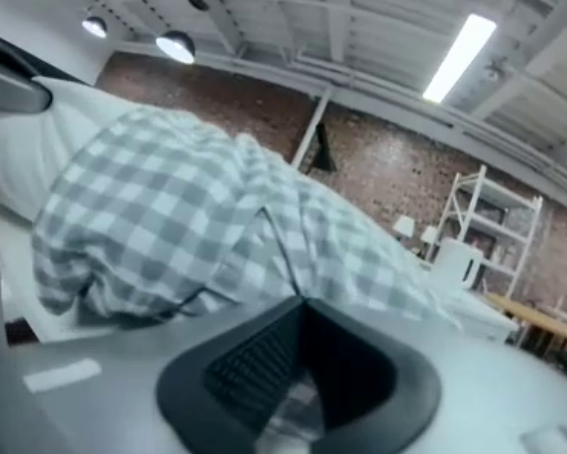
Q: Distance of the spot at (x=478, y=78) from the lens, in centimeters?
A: 172 centimeters
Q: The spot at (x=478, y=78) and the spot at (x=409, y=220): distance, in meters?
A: 1.85 meters
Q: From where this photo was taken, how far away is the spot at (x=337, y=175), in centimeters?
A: 296 centimeters
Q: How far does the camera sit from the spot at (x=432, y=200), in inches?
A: 104 inches
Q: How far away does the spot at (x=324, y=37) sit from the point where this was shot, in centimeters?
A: 230 centimeters
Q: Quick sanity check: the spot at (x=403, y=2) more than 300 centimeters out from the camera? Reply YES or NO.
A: NO
